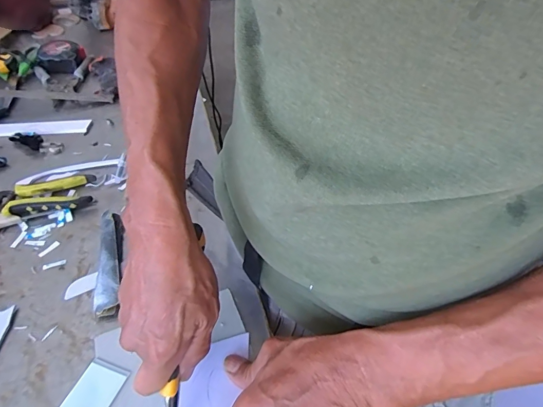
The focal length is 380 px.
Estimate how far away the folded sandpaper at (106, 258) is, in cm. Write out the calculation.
Edge pixels: (110, 211), (103, 316)
True size ≈ 11.9 cm
Size in pixels = sqrt((110 - 103)^2 + (316 - 211)^2) = 105 px
Depth = focal length * true size / size in pixels = 380 * 11.9 / 105 = 43.1 cm
